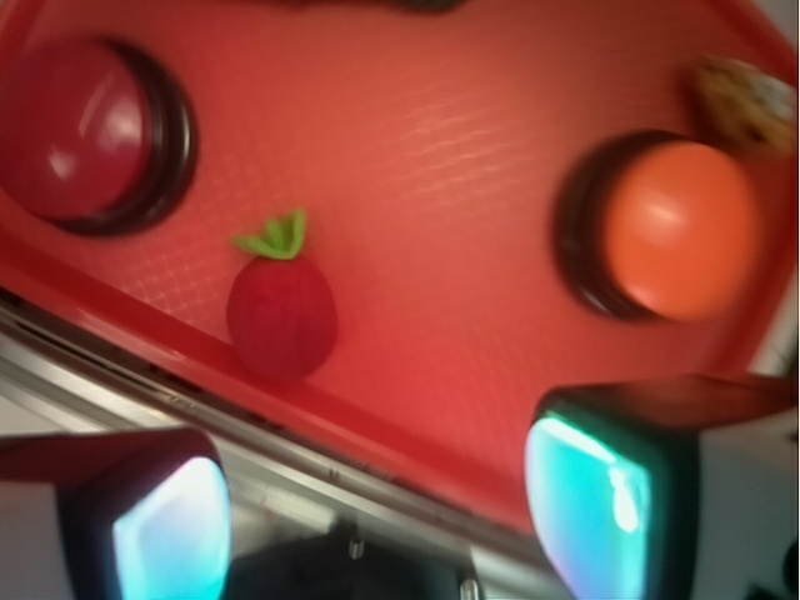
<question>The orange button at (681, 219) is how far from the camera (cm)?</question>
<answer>about 15.5 cm</answer>
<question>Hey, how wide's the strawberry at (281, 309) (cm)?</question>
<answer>about 4.0 cm</answer>
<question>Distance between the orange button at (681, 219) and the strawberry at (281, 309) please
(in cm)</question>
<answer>about 15.9 cm</answer>
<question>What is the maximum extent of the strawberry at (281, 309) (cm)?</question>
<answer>about 5.8 cm</answer>
